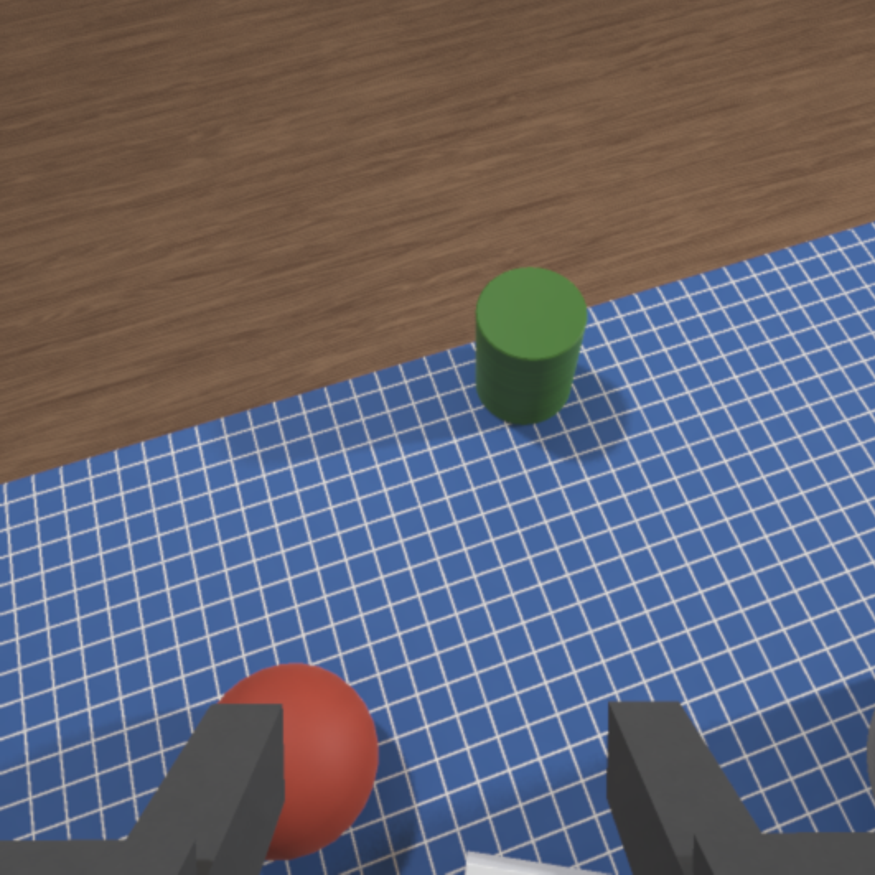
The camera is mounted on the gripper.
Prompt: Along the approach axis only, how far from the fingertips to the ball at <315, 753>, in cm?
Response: Close to 10.3 cm.

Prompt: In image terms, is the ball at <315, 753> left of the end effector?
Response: Yes

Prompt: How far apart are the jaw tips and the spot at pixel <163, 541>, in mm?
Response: The spot at pixel <163, 541> is 224 mm away.

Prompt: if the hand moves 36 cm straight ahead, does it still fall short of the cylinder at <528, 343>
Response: No

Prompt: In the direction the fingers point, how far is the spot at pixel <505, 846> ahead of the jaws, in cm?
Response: The spot at pixel <505, 846> is 13.2 cm ahead.

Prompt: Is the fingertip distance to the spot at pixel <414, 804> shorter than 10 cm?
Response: No

